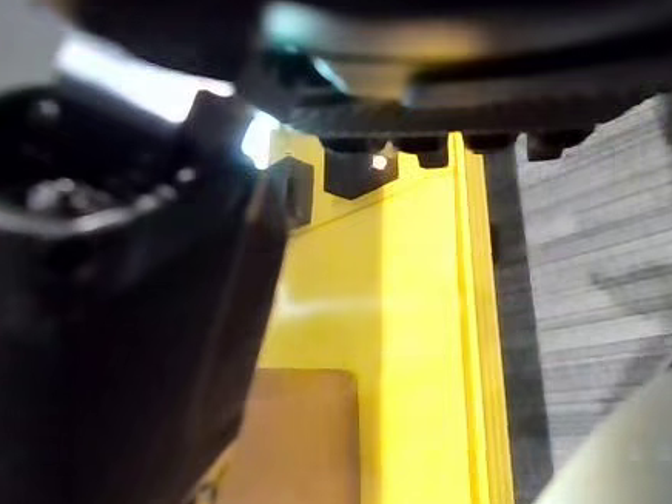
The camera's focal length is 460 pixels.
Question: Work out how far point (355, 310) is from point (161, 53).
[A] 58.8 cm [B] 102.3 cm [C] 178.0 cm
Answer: A

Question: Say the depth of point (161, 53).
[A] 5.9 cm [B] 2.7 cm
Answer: A

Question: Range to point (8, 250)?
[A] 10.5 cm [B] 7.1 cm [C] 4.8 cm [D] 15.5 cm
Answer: C

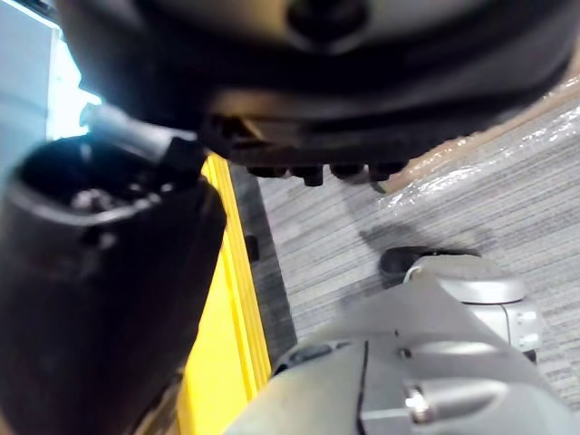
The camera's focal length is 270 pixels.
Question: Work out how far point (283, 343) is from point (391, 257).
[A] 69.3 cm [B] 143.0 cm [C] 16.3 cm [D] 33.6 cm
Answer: D

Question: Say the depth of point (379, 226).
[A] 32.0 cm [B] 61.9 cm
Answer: B

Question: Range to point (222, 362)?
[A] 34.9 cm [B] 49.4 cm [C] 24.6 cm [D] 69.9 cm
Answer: B

